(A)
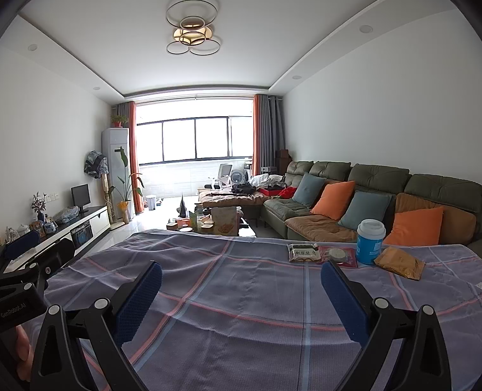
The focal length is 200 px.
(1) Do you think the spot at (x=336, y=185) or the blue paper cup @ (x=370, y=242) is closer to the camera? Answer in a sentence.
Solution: Of the spot at (x=336, y=185) and the blue paper cup @ (x=370, y=242), the camera is closer to the blue paper cup @ (x=370, y=242).
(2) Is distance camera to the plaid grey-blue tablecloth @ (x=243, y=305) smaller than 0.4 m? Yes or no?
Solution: Yes
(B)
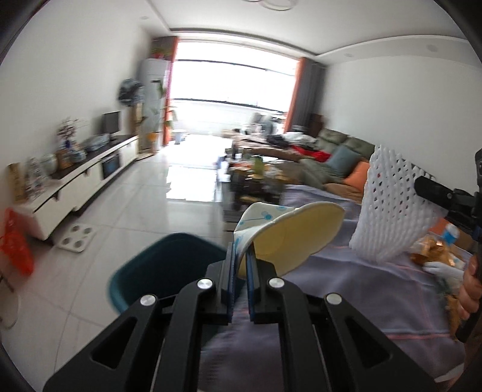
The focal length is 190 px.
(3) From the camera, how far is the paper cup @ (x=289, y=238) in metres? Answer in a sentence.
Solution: The paper cup @ (x=289, y=238) has a depth from the camera of 0.14 m.
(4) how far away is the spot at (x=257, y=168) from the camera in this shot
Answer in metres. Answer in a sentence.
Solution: The spot at (x=257, y=168) appears at a camera distance of 1.20 m.
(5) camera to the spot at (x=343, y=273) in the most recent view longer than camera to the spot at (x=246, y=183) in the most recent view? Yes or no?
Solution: No
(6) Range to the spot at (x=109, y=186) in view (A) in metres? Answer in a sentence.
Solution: The distance from the camera to the spot at (x=109, y=186) in view (A) comes out to 2.69 m.
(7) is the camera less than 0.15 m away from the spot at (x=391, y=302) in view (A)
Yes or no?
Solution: No
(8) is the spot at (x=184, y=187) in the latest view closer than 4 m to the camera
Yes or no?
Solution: Yes
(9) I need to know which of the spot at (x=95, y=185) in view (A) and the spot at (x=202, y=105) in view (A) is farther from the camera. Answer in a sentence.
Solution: Of the pair the spot at (x=95, y=185) in view (A) and the spot at (x=202, y=105) in view (A), the one farther out is the spot at (x=202, y=105) in view (A).
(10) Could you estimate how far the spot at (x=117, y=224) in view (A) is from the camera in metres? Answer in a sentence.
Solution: The z-distance from the camera to the spot at (x=117, y=224) in view (A) is 2.64 m.
